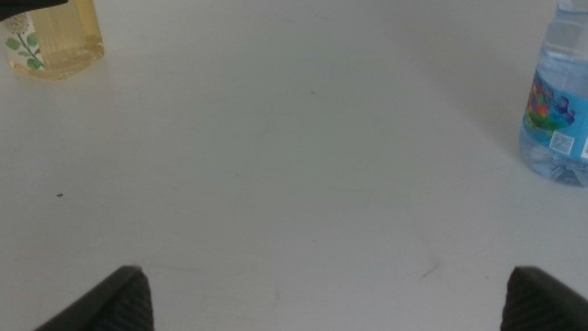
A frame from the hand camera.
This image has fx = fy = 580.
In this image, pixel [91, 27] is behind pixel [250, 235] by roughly 15 cm.
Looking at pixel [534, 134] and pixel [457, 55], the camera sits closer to pixel [534, 134].
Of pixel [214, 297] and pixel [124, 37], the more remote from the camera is pixel [124, 37].
